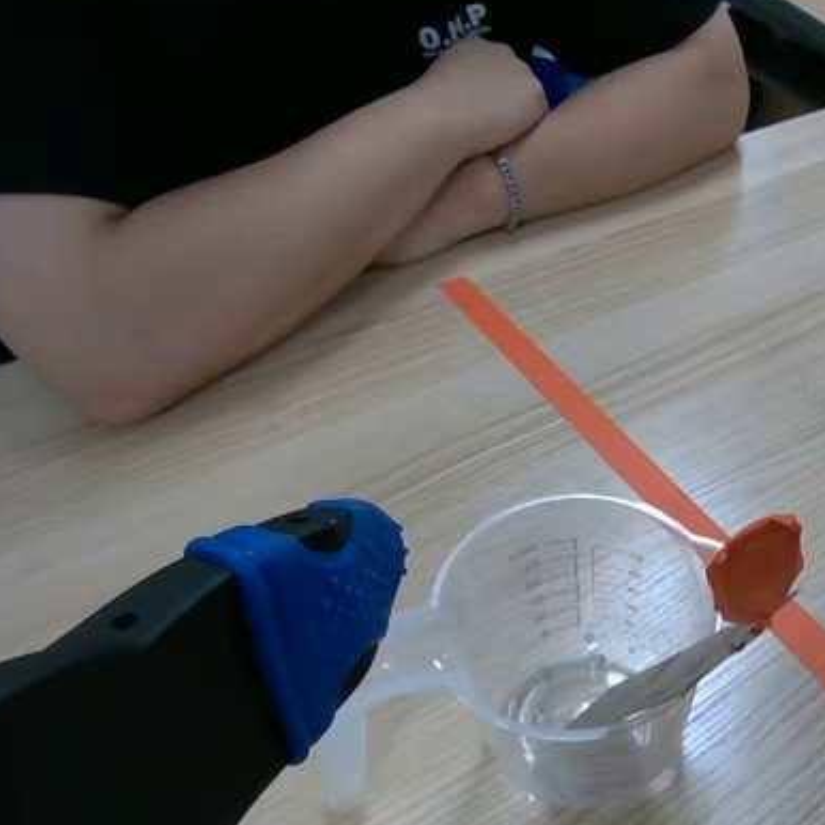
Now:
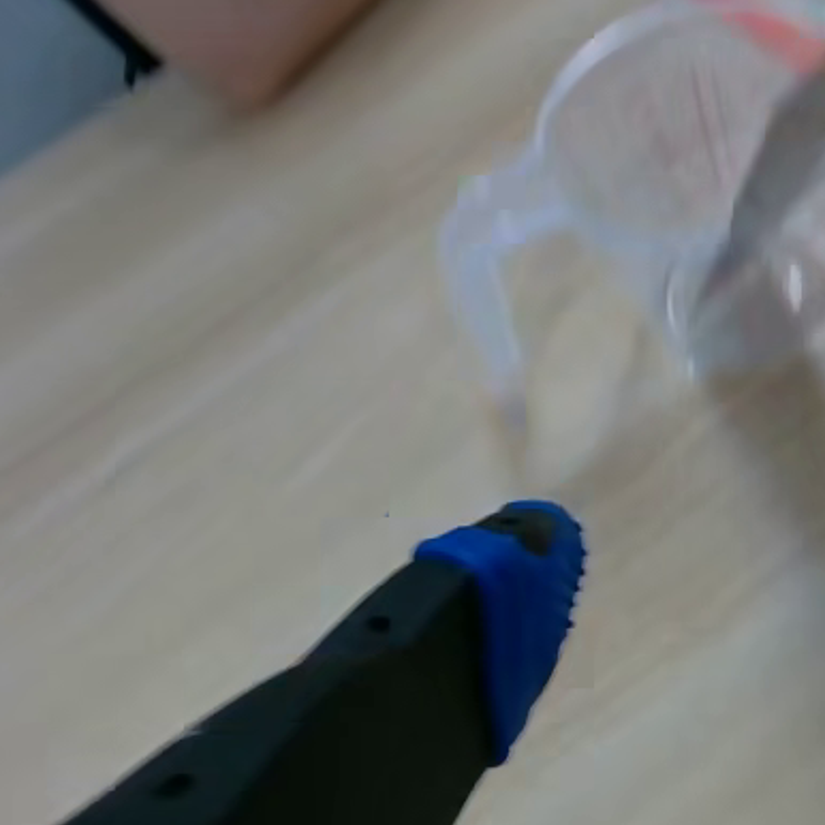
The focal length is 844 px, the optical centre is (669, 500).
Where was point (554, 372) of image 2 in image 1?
[394, 779]
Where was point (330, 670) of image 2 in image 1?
on the gripper
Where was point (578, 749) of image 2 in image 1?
out of view
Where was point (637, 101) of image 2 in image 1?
[509, 508]
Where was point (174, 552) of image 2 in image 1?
out of view
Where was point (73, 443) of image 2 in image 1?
out of view
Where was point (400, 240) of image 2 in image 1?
hidden
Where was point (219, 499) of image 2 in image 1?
out of view
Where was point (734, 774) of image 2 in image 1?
out of view
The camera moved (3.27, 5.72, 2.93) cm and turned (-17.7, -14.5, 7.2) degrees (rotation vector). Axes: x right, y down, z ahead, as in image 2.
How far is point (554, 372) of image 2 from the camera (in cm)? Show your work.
Same point in image 1: (394, 779)
Lens distortion: small
Corrected for the turn = (394, 779) rotated by (17.7, 14.5, -7.2) degrees = (643, 518)
Disparity in y = 518 - 372 = 146 px
Pixels from centre = 518 - 500 = 18 px
Depth = (focal length × move down - pixels from centre × move ahead) / disparity = (844 × 5.72 - 18 × 2.93) / 146 = (4827.68 - 52.74) / 146 = 4774.94 / 146 = 32.7 cm
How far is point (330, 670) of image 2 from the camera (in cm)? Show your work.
Same point in image 1: it moves with the camera, so can't triangulate
Estimated depth ≈ 8.7 cm
